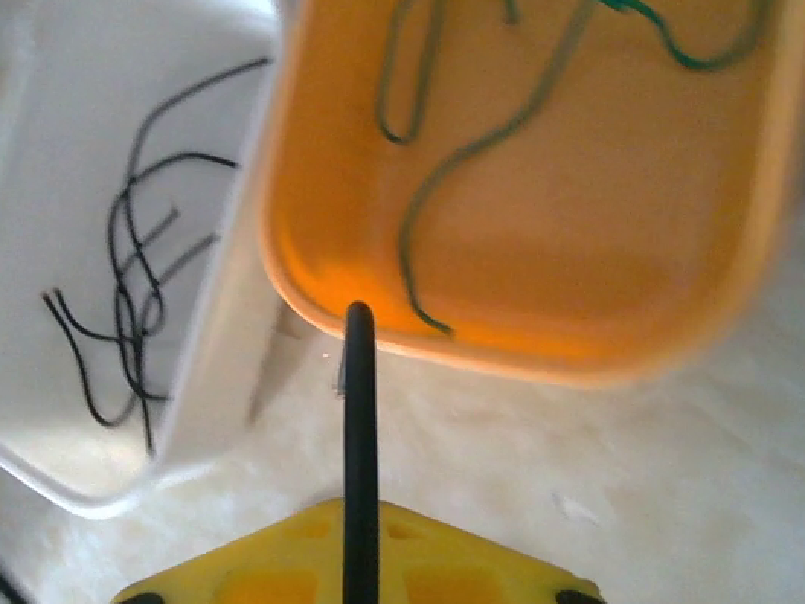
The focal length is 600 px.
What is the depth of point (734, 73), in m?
0.21
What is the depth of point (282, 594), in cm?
7.1
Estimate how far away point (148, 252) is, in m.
0.34
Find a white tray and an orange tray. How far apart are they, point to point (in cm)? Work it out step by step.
White tray: at (154, 26), depth: about 32.1 cm
Orange tray: at (604, 240), depth: about 22.3 cm
Gap across the image: about 23.7 cm
Depth gap = 32.1 - 22.3 = 9.8 cm
Total distance = sqrt(gap across the image^2 + depth gap^2) = sqrt(23.7^2 + 9.8^2) = 25.6 cm
